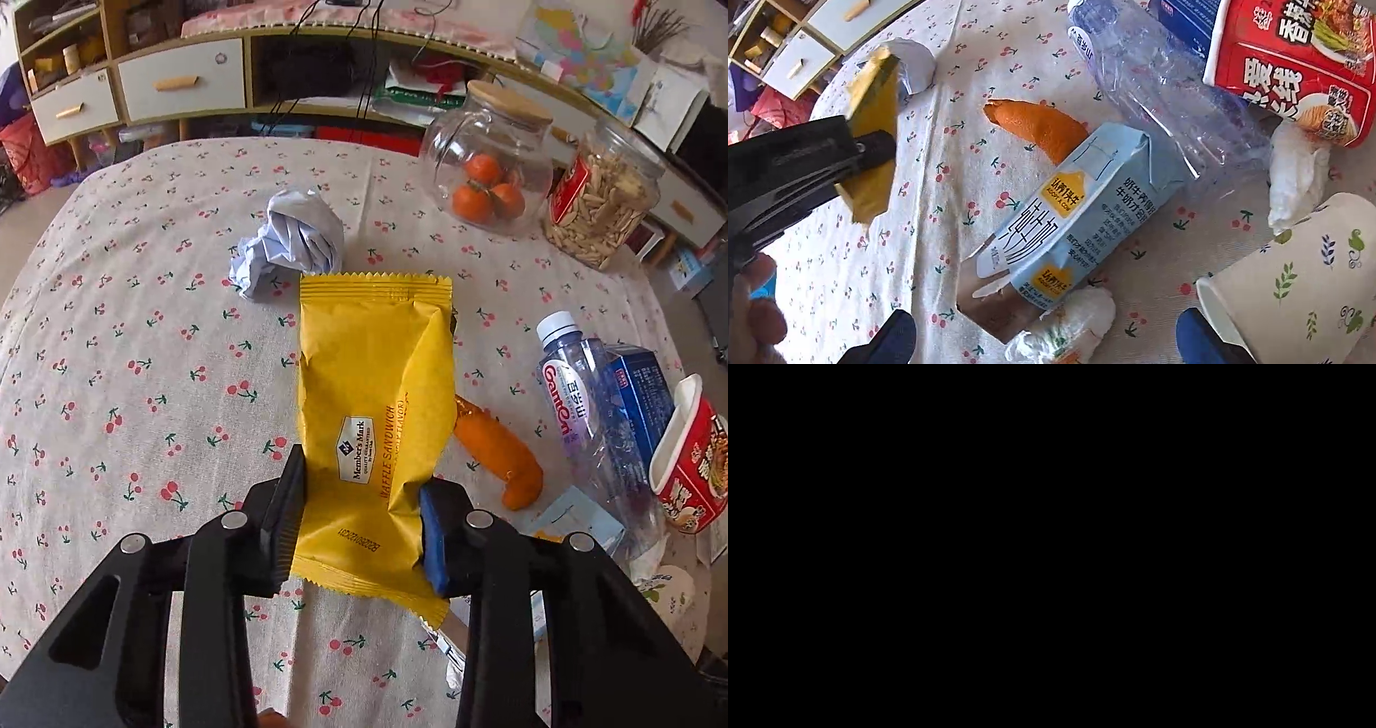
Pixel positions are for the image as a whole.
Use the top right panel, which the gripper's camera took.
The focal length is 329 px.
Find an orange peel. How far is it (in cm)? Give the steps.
Position in the image: (1043, 126)
Endpoints: (1023, 140), (1046, 105)
Apparent size = sqrt((1046 - 1023)^2 + (140 - 105)^2) = 42 px
Real size: about 2.7 cm
Distance from the camera = focal length * real size / apparent size = 329 * 2.7 / 42 = 21.2 cm
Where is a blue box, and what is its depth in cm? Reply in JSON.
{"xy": [1186, 3], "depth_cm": 15.9}
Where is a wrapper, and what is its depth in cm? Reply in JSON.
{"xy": [873, 111], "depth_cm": 15.9}
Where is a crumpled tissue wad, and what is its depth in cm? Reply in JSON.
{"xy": [1068, 339], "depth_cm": 14.6}
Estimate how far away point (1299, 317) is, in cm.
8.7
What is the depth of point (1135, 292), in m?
0.166
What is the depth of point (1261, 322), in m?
0.093
